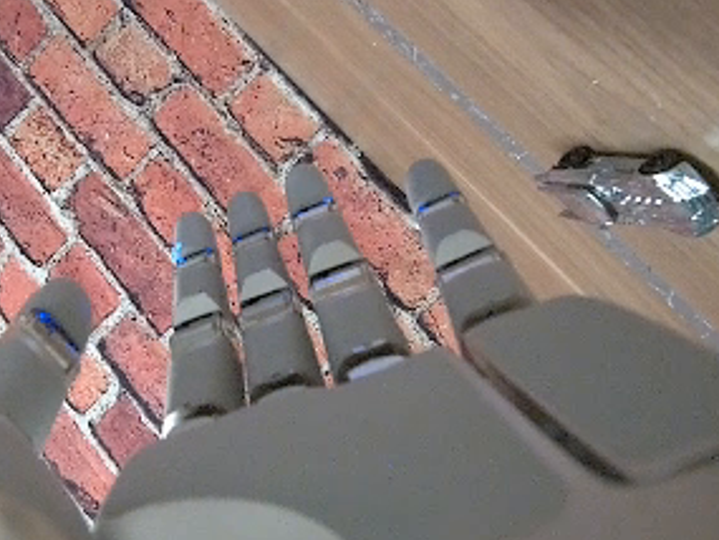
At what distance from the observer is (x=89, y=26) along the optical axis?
1.903 feet

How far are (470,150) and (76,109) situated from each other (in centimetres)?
43.9

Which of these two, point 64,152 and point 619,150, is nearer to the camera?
point 619,150

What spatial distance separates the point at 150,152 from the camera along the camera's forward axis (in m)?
0.583

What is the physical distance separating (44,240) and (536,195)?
49.6 cm

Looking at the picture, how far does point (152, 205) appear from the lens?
1.910 ft

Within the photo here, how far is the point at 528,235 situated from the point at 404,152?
4.62 inches

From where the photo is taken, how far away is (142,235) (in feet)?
1.905

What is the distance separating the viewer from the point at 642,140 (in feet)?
0.828

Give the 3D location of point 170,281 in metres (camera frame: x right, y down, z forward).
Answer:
(-0.205, 0.012, 0.583)

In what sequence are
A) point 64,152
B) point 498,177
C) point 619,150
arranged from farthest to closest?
1. point 64,152
2. point 498,177
3. point 619,150

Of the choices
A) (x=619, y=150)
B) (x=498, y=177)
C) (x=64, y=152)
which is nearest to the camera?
(x=619, y=150)

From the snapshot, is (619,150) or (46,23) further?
(46,23)

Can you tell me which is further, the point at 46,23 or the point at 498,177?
the point at 46,23

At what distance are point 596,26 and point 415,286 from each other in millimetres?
397

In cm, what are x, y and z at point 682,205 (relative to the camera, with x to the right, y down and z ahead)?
(10.8, -2.2, 24.2)

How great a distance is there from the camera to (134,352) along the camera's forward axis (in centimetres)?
57.9

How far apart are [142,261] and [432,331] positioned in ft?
1.015

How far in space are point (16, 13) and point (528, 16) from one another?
59.9cm

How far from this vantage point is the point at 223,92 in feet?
1.936

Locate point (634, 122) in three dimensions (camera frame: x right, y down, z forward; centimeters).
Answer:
(9.6, -5.1, 24.7)

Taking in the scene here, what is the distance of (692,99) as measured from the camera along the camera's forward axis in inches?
8.58

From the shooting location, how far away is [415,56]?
0.337 metres
